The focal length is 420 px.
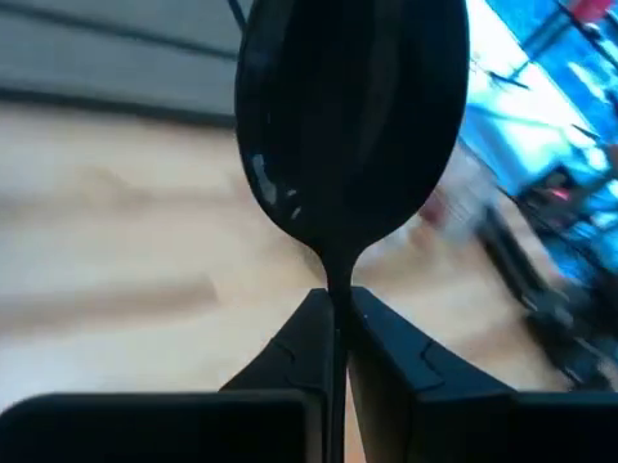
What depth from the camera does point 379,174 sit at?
9.4 cm

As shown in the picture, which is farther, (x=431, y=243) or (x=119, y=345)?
(x=431, y=243)

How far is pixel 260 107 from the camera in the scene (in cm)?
9.3

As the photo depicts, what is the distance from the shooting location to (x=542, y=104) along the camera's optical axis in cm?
391.2

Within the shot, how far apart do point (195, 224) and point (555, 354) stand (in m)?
0.545

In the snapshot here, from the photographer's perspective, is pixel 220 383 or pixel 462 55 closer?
pixel 462 55

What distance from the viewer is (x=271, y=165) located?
0.315 ft

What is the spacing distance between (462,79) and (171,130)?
43.1 centimetres

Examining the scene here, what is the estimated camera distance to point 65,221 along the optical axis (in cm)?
35.0

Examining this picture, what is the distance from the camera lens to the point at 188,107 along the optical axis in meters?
0.482

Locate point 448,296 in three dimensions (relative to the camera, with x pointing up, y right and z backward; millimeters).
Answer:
(-89, 190, -569)

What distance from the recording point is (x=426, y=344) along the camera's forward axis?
74 millimetres

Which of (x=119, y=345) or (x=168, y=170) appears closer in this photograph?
(x=119, y=345)

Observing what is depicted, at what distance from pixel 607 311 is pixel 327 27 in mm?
639

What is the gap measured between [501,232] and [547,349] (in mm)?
207

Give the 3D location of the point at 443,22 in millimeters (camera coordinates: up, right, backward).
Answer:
(43, 28, -87)

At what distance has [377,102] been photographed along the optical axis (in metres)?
0.091

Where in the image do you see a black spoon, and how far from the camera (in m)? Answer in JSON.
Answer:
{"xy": [348, 116], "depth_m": 0.091}
